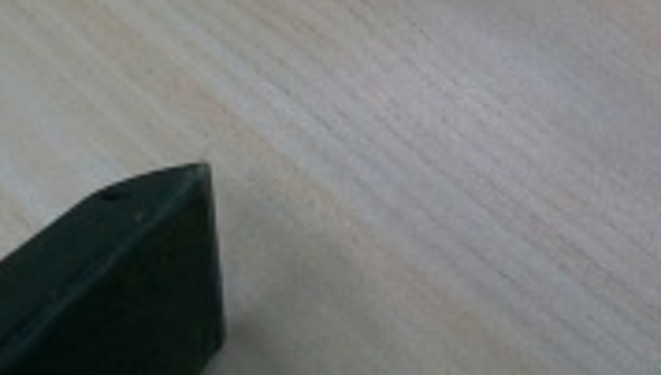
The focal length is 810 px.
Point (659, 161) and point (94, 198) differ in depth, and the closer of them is point (94, 198).
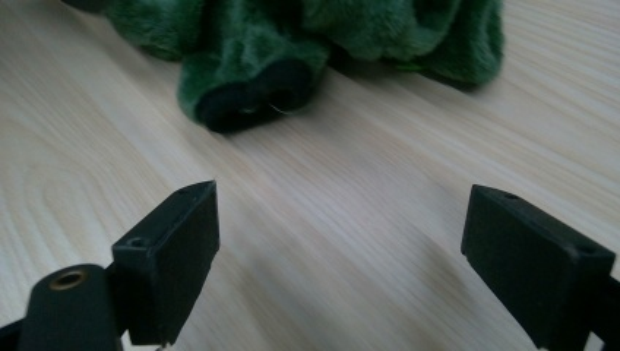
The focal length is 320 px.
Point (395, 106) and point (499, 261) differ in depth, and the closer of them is point (499, 261).
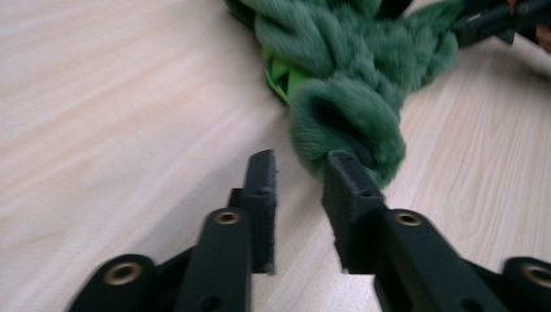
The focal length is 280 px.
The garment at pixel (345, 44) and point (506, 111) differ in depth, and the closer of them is the garment at pixel (345, 44).
